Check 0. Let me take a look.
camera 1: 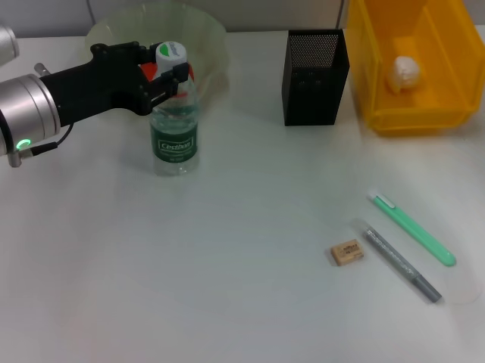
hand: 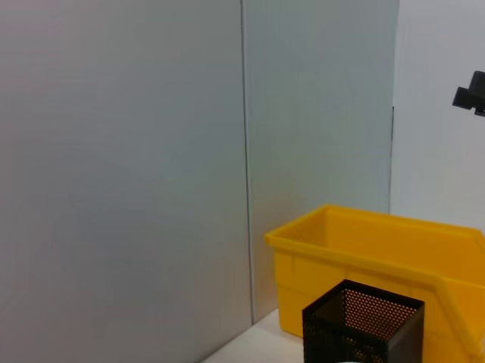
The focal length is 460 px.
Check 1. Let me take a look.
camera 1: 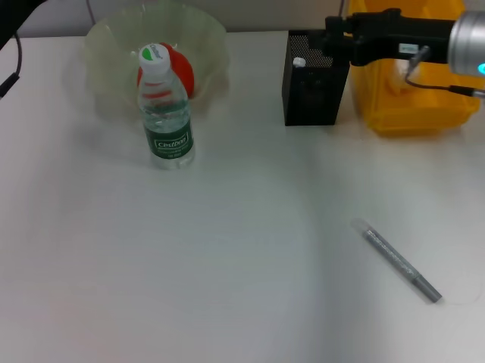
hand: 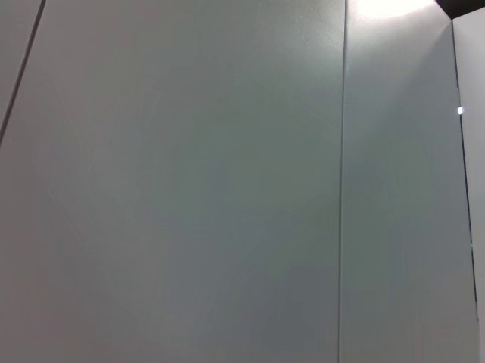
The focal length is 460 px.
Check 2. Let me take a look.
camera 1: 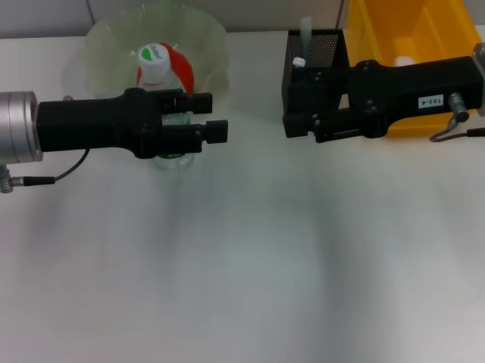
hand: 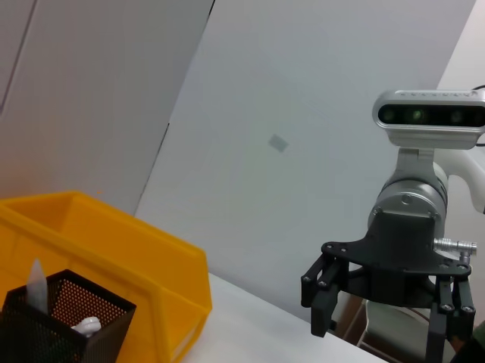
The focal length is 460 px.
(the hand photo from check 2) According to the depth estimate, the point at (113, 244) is 55.6 centimetres from the camera.
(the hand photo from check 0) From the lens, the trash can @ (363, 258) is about 43.4 centimetres away.
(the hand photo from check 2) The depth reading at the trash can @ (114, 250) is 55.5 centimetres.
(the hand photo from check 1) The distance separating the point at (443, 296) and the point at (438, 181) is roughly 19.6 centimetres.
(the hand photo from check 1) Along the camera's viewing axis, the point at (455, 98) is 93.1 centimetres out.
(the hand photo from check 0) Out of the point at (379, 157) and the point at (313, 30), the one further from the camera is the point at (379, 157).
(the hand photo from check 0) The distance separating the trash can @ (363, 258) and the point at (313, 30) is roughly 29.2 centimetres.
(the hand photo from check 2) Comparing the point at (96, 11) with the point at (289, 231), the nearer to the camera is the point at (96, 11).
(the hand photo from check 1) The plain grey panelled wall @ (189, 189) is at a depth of 44.8 centimetres.
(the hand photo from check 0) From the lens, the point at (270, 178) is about 54.5 centimetres away.
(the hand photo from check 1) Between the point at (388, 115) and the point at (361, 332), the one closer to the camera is the point at (361, 332).
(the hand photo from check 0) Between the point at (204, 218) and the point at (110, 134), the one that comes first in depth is the point at (110, 134).
